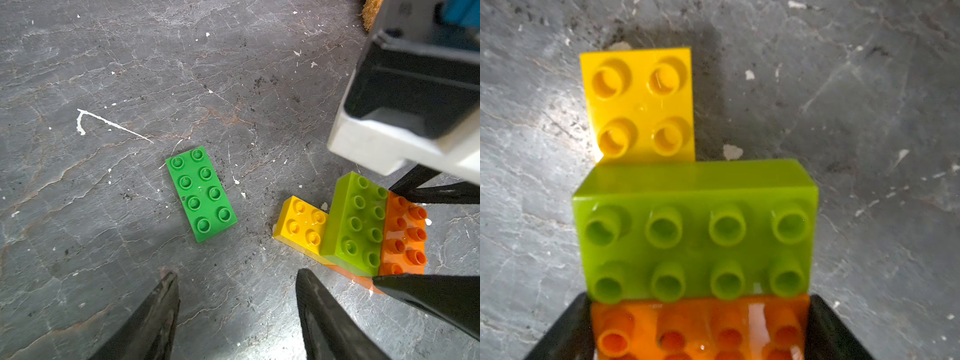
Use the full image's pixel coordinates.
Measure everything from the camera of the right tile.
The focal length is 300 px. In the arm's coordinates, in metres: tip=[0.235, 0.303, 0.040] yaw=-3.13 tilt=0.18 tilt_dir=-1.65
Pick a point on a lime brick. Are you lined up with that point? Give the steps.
Lime brick: at (695, 229)
Spot straight below the gripper: (705, 308)
Error right in the image ≈ -0.004 m
Error up in the image ≈ 0.030 m
Image right, in the arm's axes = (cos(yaw), sin(yaw)) = (cos(-3.13), sin(-3.13)) = (-1.000, -0.012)
Image up, in the arm's axes = (-sin(yaw), cos(yaw)) = (0.012, -1.000)
Move = error right * image right + error up * image up = -0.004 * (-1.000, -0.012) + 0.030 * (0.012, -1.000) = (0.004, -0.030) m
New position = tip + move = (0.235, 0.303) + (0.004, -0.030) = (0.239, 0.273) m
Length of the move = sqrt(0.004^2 + (-0.030)^2) = 0.030 m
Lined up (within 0.02 m)? 0.030 >= 0.02, so no
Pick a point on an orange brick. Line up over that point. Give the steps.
Orange brick: at (697, 347)
Spot straight below the gripper: (705, 308)
Error right in the image ≈ -0.003 m
Error up in the image ≈ -0.007 m
Image right, in the arm's axes = (cos(yaw), sin(yaw)) = (cos(-3.13), sin(-3.13)) = (-1.000, -0.012)
Image up, in the arm's axes = (-sin(yaw), cos(yaw)) = (0.012, -1.000)
Move = error right * image right + error up * image up = -0.003 * (-1.000, -0.012) + (-0.007) * (0.012, -1.000) = (0.003, 0.007) m
New position = tip + move = (0.235, 0.303) + (0.003, 0.007) = (0.238, 0.310) m
Length of the move = sqrt(0.003^2 + 0.007^2) = 0.008 m
Lined up to begin with (within 0.02 m)? 0.008 < 0.02, so yes
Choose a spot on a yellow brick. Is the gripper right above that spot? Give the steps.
Yellow brick: at (640, 102)
Spot straight below the gripper: (705, 308)
Error right in the image ≈ -0.020 m
Error up in the image ≈ 0.059 m
Image right, in the arm's axes = (cos(yaw), sin(yaw)) = (cos(-3.13), sin(-3.13)) = (-1.000, -0.012)
Image up, in the arm's axes = (-sin(yaw), cos(yaw)) = (0.012, -1.000)
Move = error right * image right + error up * image up = -0.020 * (-1.000, -0.012) + 0.059 * (0.012, -1.000) = (0.021, -0.059) m
New position = tip + move = (0.235, 0.303) + (0.021, -0.059) = (0.256, 0.244) m
Length of the move = sqrt(0.021^2 + (-0.059)^2) = 0.063 m
Lined up (within 0.02 m)? 0.063 >= 0.02, so no
